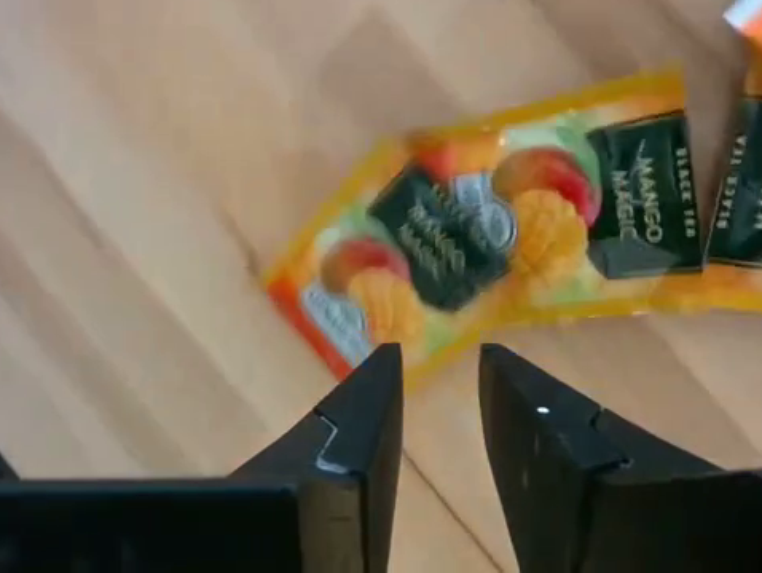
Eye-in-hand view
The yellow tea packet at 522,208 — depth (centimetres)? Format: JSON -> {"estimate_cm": 15.1}
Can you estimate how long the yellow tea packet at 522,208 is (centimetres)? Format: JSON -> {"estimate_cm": 13.5}
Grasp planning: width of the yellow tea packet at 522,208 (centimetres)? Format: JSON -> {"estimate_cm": 6.0}
